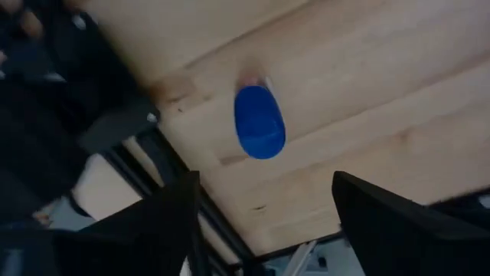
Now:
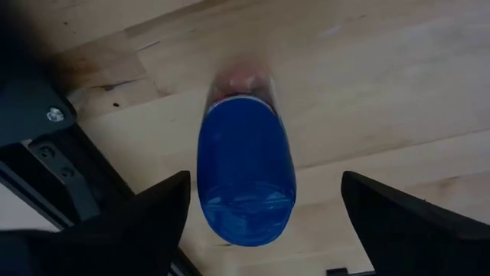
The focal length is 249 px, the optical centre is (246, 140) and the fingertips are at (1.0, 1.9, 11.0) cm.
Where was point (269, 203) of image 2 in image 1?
[269, 133]
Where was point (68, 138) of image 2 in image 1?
[155, 134]
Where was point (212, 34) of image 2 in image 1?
[231, 60]
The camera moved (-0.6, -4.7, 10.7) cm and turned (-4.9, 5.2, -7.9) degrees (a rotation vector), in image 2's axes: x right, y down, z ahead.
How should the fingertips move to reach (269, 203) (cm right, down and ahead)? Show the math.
Match in image 1: (269, 133)
Lens distortion: small
Without the rotation = (269, 133) rotated by (4.9, -5.2, 7.9) degrees = (249, 113)
Disparity in y = 113 − 203 = -90 px
Pixels from centre = 113 − 140 = -27 px
Depth = (focal length × move down − pixels from centre × move ahead) ÷ disparity = (249 × (-4.7) − (-27) × 10.7) ÷ (-90) = (-1170.3 − (-288.9)) ÷ (-90) = -881.4 ÷ (-90) = 9.8 cm
Right of the camera = (x − centre x) × depth ÷ focal length = (269 − 246) × 9.8 ÷ 249 = 0.9 cm
Down from the camera = (y − centre y) × depth ÷ focal length = (203 − 140) × 9.8 ÷ 249 = 2.5 cm
From the fingertips = (right, down, depth) − fingertips = (0.9, 2.5, 9.8) − (1.0, 1.9, 11.0) = (-0.1, 0.6, -1.2) cm
Between the fingers? yes
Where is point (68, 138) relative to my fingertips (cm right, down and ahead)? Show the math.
Match in image 1: (155, 134)
Lens distortion: small
Without the rotation = (155, 134) rotated by (4.9, -5.2, 7.9) degrees = (131, 97)
Disparity in x = 131 − 68 = 63 px
Pixels from centre = 131 − 246 = -115 px
Depth = (focal length × move right − pixels from centre × move ahead) ÷ disparity = (249 × (-0.6) − (-115) × 10.7) ÷ 63 = (-149.4 − (-1230.5)) ÷ 63 = 1081.1 ÷ 63 = 17.2 cm
Right of the camera ≈ -12.5 cm
Down from the camera ≈ -0.1 cm
From the fingertips = (right, down, depth) − fingertips = (-12.5, -0.1, 17.2) − (1.0, 1.9, 11.0) = (-13.5, -2.0, 6.2) cm
Between the fingers? no
